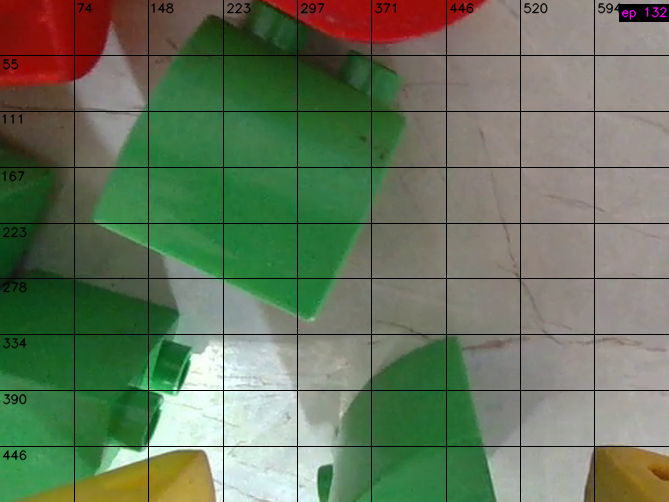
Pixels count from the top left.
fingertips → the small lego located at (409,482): 0.003 metres
